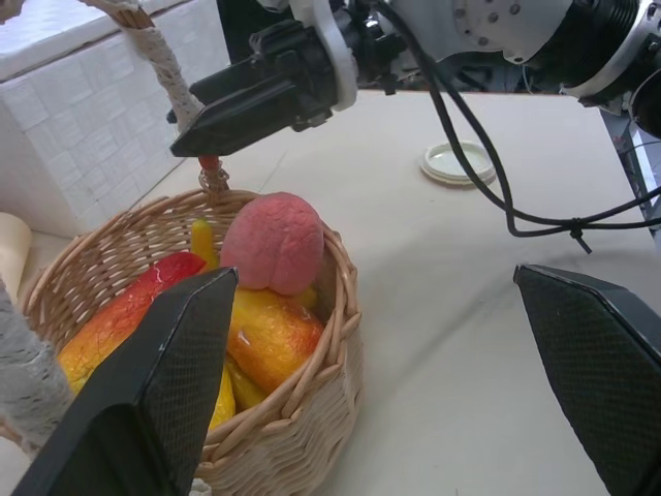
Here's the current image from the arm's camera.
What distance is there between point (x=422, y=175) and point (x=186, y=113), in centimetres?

In the real scene, point (x=422, y=175) and point (x=186, y=113) are separated by 32.2 centimetres, point to point.

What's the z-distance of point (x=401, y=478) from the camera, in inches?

Point (x=401, y=478) sits 9.3 inches from the camera.

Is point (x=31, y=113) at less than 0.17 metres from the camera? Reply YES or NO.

NO

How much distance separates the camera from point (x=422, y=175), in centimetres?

Measured from the camera, point (x=422, y=175) is 48.4 centimetres away.

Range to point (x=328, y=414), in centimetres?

From where the picture was taken, point (x=328, y=414) is about 19.5 centimetres away.

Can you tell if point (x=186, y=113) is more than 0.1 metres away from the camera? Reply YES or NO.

YES

